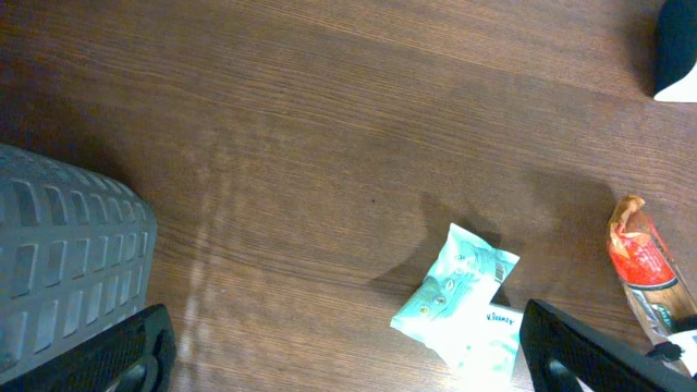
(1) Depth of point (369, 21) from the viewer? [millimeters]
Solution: 391 millimeters
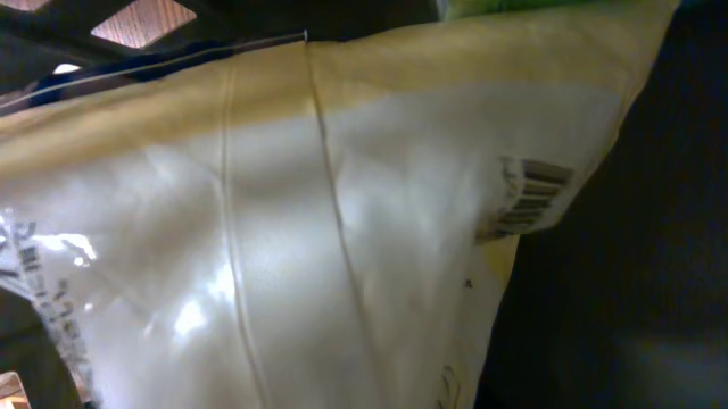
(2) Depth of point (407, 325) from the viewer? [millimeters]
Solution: 69 millimeters
